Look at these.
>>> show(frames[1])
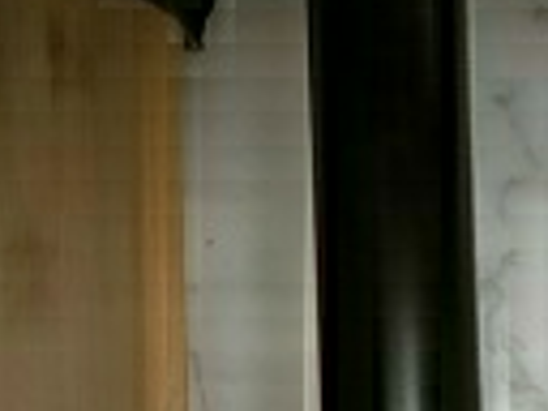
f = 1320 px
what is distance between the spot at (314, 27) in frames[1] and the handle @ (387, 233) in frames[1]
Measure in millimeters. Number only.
30
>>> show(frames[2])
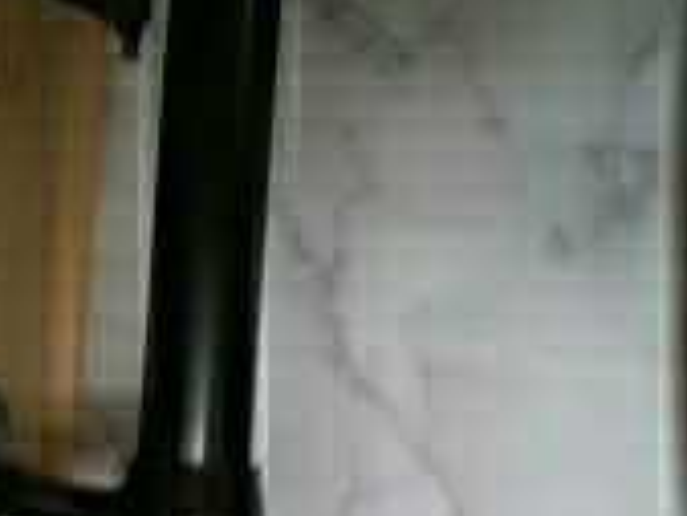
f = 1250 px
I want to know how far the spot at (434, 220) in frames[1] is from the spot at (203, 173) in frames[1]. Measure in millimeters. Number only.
104
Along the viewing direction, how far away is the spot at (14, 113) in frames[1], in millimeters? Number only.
172
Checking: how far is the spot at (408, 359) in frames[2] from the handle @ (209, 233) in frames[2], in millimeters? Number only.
98
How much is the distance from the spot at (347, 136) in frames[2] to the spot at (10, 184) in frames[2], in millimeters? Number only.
92
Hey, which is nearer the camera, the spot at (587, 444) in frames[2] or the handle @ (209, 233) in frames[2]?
handle @ (209, 233) in frames[2]
